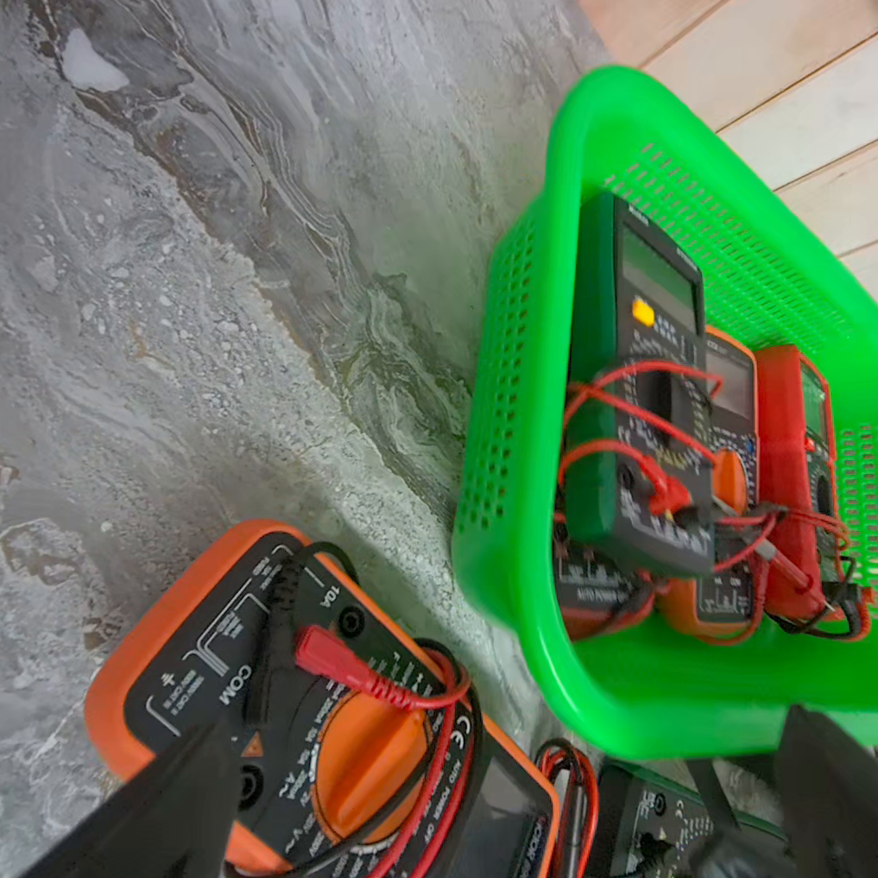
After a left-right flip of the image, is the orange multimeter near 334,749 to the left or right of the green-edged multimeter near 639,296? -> right
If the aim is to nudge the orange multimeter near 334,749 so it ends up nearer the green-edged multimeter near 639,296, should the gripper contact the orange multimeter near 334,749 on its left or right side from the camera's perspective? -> left
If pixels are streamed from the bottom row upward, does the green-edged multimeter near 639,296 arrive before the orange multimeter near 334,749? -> no
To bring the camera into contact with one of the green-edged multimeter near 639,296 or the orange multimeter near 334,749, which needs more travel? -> the green-edged multimeter
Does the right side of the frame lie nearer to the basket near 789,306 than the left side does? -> yes
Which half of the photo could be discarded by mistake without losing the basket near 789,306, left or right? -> left
